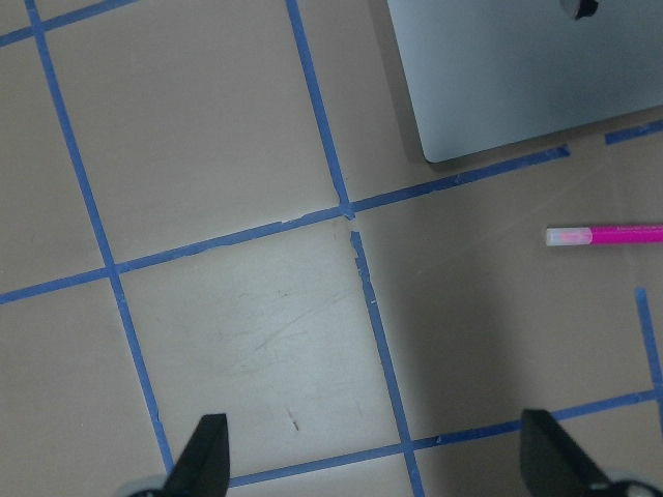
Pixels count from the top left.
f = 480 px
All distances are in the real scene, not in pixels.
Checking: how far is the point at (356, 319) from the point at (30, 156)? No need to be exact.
That's roughly 36 cm.
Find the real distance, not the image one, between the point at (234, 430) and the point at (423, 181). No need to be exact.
Close to 31 cm.
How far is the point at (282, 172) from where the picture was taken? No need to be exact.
Its depth is about 45 cm.
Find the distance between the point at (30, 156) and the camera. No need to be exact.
47 cm from the camera.
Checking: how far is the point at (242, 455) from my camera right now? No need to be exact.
Its depth is about 49 cm.
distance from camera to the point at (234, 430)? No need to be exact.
It's about 49 cm away.
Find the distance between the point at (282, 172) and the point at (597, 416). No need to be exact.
Somewhere around 38 cm.
